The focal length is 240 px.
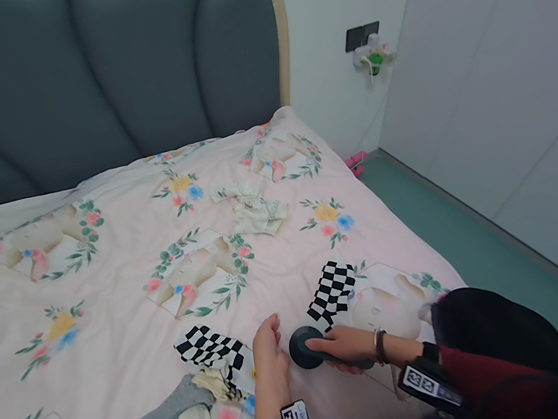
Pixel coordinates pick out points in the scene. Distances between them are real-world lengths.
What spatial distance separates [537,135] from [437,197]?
0.633m

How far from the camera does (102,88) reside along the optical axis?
0.801m

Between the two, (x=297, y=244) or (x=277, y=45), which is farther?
(x=277, y=45)

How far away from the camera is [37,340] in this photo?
0.570 m

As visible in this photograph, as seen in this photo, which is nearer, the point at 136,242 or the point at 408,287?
the point at 408,287

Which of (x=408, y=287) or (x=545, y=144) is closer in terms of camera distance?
(x=408, y=287)

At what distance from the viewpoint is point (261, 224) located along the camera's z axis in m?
0.683

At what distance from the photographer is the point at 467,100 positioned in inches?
42.07

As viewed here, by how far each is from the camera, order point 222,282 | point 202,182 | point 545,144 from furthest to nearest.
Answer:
1. point 545,144
2. point 202,182
3. point 222,282

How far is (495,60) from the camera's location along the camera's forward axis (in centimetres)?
88.1

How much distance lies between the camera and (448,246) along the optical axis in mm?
1579

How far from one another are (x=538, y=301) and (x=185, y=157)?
183.0 cm

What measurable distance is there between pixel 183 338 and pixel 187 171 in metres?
0.511

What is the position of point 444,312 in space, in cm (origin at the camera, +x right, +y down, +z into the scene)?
(33.6, 20.9, 48.4)

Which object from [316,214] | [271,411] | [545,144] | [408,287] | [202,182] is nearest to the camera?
[271,411]

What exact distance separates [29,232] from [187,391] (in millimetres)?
617

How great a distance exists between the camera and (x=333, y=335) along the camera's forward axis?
434 mm

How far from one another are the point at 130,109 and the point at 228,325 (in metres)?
0.826

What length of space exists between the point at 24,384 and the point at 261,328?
0.524 metres

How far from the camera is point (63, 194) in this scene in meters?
0.842

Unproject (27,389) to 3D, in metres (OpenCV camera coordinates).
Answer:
(-0.521, 0.372, 0.494)

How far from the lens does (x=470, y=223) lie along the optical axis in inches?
54.30

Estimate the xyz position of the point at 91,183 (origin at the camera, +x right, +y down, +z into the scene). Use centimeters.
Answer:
(-63.4, -8.8, 80.6)
